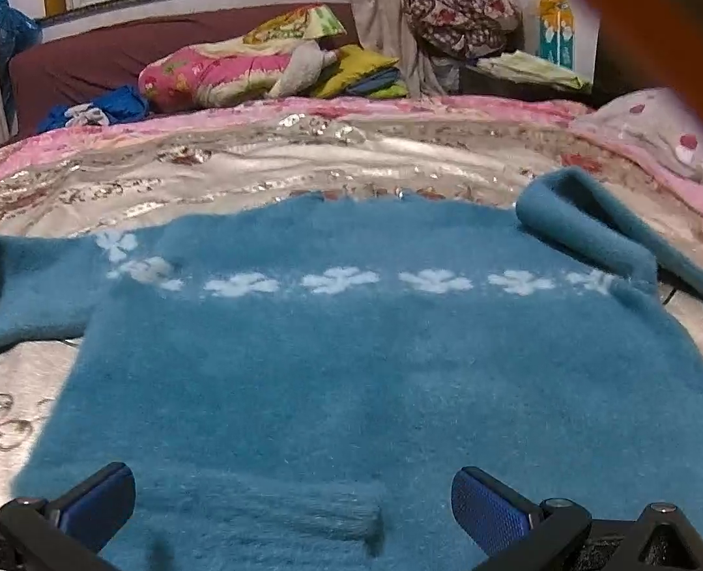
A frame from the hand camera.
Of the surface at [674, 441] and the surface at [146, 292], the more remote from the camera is the surface at [146, 292].
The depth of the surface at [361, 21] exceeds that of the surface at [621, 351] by 165.2 cm.
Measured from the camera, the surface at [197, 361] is 25.6 cm away.
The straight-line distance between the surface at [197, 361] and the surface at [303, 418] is 7.3 cm.
